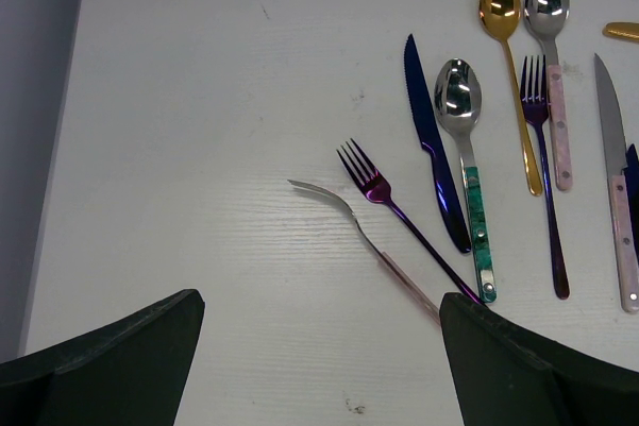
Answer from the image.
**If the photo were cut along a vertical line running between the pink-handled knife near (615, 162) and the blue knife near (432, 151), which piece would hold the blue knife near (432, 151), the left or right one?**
left

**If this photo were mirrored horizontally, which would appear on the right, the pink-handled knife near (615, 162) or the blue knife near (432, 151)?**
the blue knife

